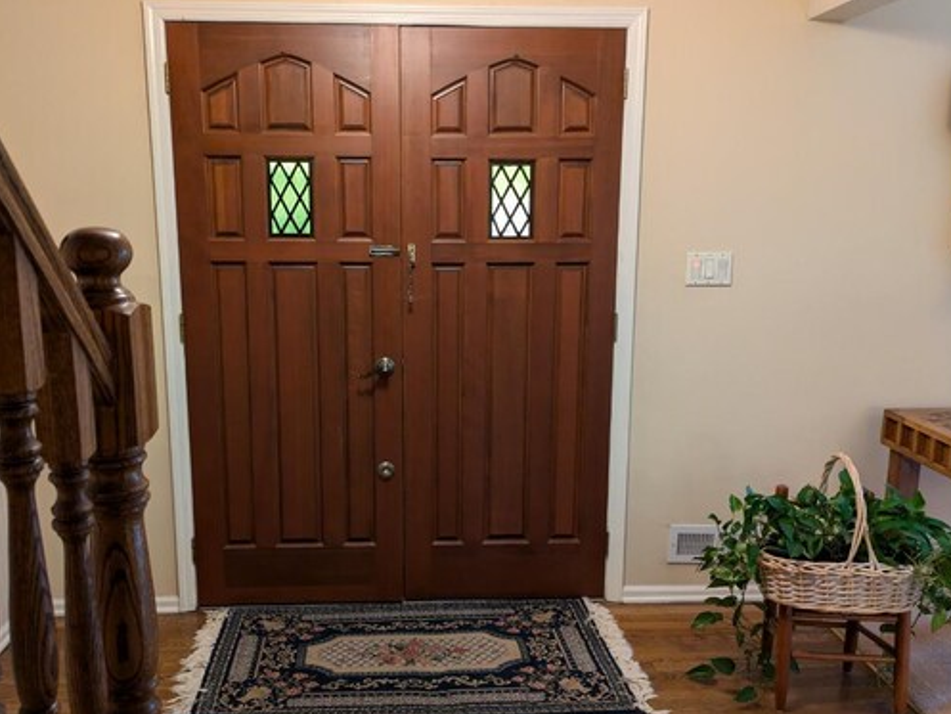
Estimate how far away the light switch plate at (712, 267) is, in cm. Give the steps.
Opposite edges: (685, 269), (732, 269)
Real span ≈ 16.5 cm
Apparent span = 732 − 685 = 47 px
Focal length ≈ 840 px
Distance = focal length × real span ÷ apparent span = 840 × 16.5 ÷ 47 = 294.9 cm
